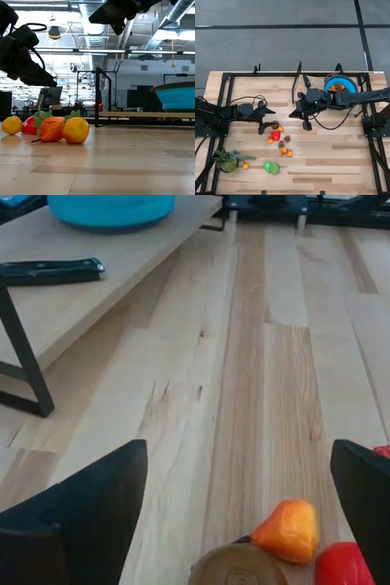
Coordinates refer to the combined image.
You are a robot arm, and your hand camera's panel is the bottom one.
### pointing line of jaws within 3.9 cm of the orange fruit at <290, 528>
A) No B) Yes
A) No

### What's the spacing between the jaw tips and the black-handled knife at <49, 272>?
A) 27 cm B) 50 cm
A) 27 cm

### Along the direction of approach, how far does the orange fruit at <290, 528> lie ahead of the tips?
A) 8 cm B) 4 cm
B) 4 cm

